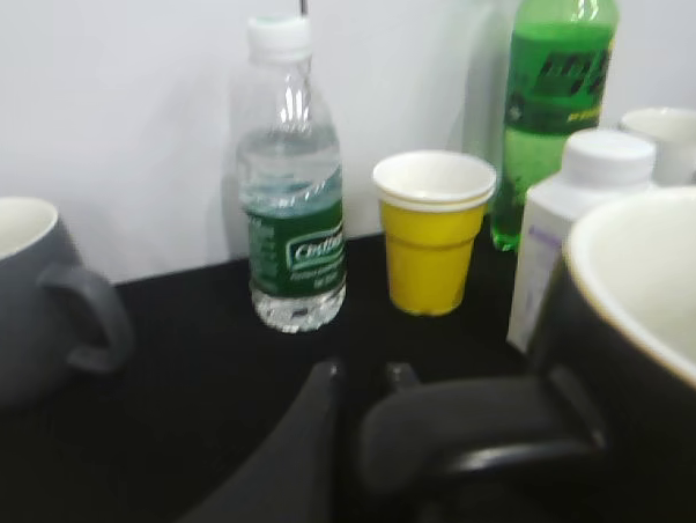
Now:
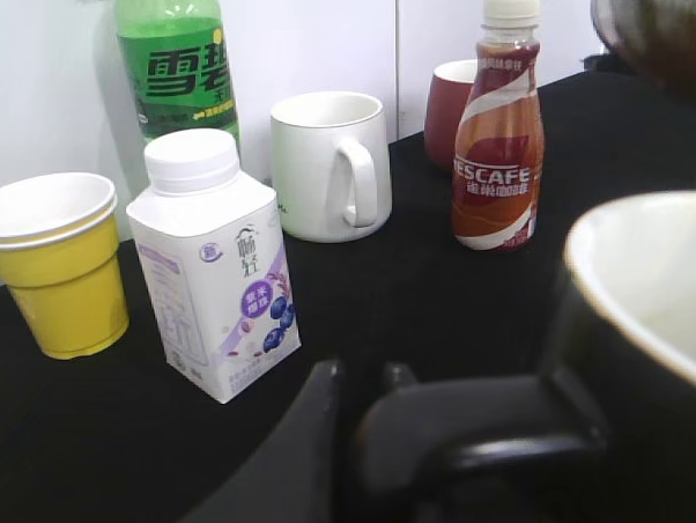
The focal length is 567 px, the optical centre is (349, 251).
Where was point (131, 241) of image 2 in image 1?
hidden
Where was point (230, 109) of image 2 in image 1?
[597, 114]
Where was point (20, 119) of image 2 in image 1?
[401, 100]
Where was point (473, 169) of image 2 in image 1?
out of view
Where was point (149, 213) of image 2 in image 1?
[555, 201]
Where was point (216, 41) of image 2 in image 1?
[610, 48]
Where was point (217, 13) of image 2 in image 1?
[615, 20]
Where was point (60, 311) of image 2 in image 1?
[425, 272]
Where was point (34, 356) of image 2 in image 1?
[385, 305]
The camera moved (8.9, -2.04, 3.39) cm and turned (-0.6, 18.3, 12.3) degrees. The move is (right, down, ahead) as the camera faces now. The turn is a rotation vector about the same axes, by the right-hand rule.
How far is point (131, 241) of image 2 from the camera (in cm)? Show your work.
Same point in image 1: hidden, so can't triangulate
Estimated depth ~ 42.4 cm
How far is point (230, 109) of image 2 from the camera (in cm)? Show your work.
Same point in image 1: (597, 114)
Lens distortion: small
Corrected for the turn = (597, 114) rotated by (0.6, -18.3, -12.3) degrees = (371, 90)
Disparity in x = 371 - 230 = 141 px
Pixels from centre = 371 - 349 = 22 px
Depth = (focal length * move right - pixels from centre * move ahead) / disparity = (567 * 8.9 - 22 * 3.39) / 141 = (5046.3 - 74.58) / 141 = 4971.72 / 141 = 35.3 cm
